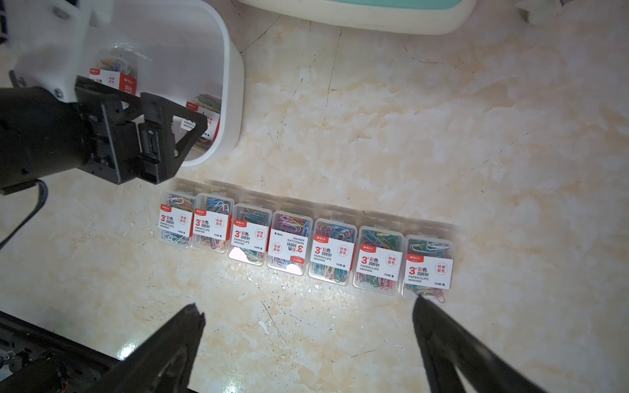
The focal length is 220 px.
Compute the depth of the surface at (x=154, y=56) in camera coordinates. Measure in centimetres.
30.8 centimetres
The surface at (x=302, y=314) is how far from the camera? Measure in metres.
0.305 metres
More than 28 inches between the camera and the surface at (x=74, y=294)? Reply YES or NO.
NO
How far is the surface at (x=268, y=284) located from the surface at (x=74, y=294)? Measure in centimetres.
34.7 centimetres
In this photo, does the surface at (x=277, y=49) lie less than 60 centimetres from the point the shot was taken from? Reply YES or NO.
YES
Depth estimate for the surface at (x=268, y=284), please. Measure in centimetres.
31.0 centimetres
